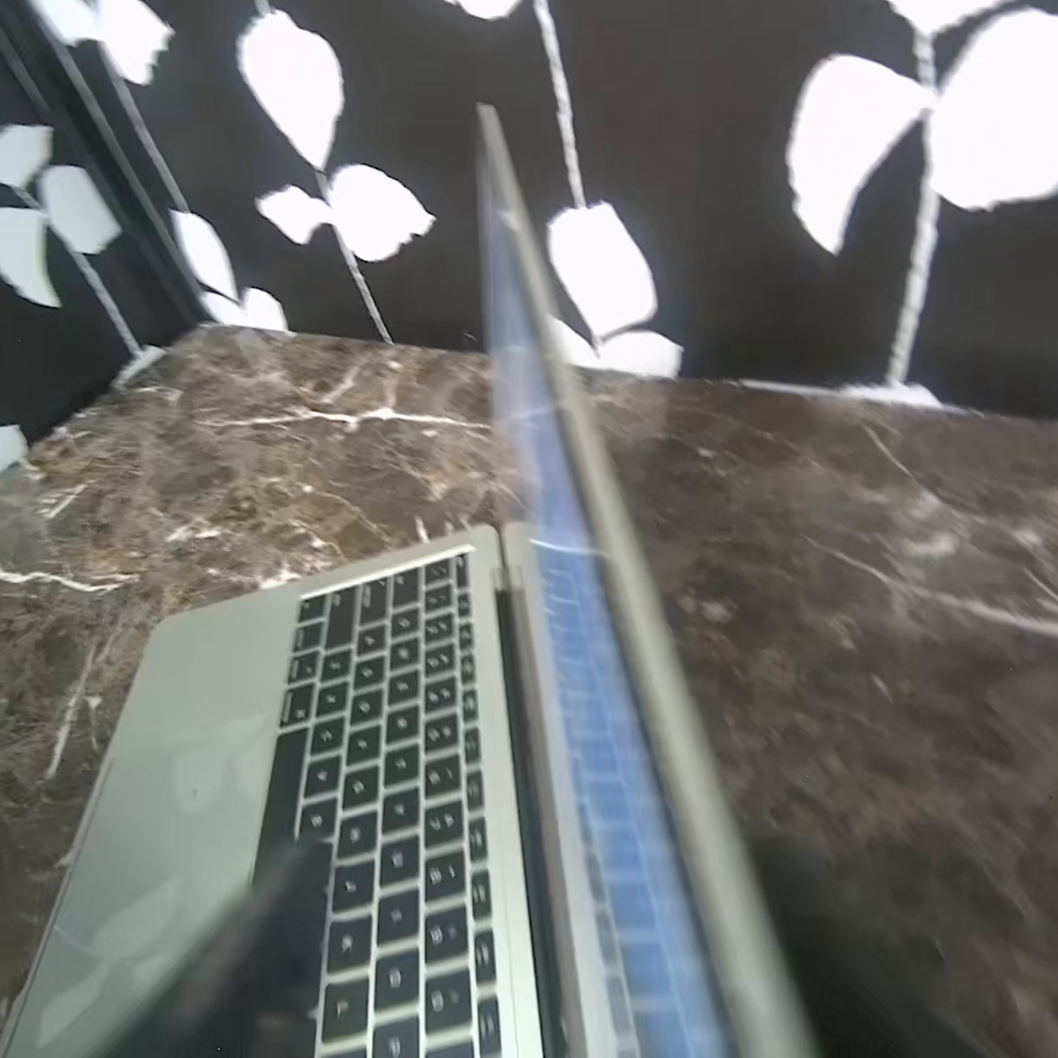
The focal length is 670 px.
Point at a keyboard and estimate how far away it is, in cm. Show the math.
Position in the image: (378, 742)
Endpoints: (264, 823), (484, 804)
Span in the image = sqrt((484 - 264)**2 + (823 - 804)**2) = 221 px
Real span ~ 10.0 cm
Depth = focal length * real span / span in the image = 670 * 10.0 / 221 = 30.3 cm
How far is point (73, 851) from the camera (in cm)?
30.7
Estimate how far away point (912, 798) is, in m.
0.24
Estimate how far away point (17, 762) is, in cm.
35.5
